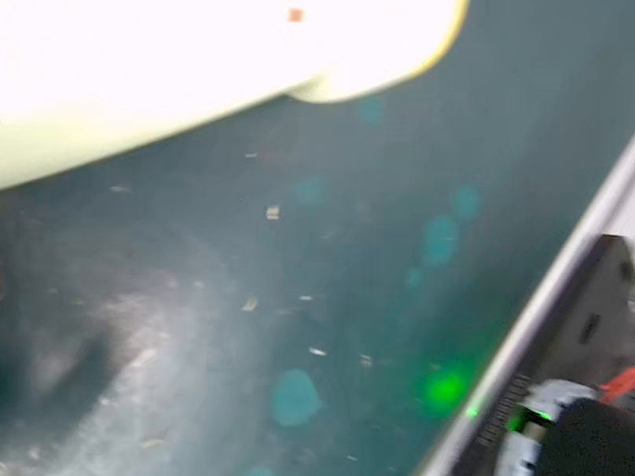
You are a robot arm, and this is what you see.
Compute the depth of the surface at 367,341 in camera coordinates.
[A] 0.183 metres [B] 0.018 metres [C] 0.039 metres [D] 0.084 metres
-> A
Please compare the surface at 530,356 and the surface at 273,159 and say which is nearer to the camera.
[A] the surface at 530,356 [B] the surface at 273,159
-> B
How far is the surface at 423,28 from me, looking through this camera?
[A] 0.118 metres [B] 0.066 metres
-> A
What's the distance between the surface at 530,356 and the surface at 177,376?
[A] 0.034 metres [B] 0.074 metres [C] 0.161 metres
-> C
